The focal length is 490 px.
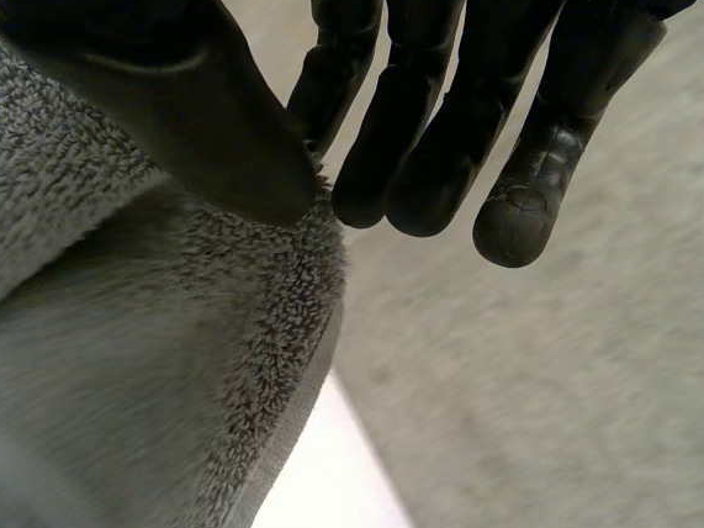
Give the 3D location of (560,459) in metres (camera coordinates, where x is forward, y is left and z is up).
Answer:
(0.642, -0.279, -0.262)

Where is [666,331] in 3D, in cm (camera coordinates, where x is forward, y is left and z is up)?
(59.4, -39.1, -8.4)

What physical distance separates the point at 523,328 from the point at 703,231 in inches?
9.68

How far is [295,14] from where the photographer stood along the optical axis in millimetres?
847

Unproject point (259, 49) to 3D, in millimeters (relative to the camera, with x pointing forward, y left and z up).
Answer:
(877, 167, 387)

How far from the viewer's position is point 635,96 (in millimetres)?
617

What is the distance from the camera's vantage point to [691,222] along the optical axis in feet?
1.92

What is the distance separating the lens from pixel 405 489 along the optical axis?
0.73 m

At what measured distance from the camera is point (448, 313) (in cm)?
71.4

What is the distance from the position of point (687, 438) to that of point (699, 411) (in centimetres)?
3.7

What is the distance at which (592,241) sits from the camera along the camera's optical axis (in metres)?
0.63

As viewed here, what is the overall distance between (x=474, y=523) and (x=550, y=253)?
15.68 inches

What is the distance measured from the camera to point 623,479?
1.998 feet

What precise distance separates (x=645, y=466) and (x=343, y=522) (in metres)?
0.39

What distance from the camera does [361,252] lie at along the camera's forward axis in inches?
30.58

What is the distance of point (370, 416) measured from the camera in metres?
0.76

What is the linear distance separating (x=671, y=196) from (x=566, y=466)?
0.37m

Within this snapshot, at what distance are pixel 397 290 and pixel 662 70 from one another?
0.45 metres
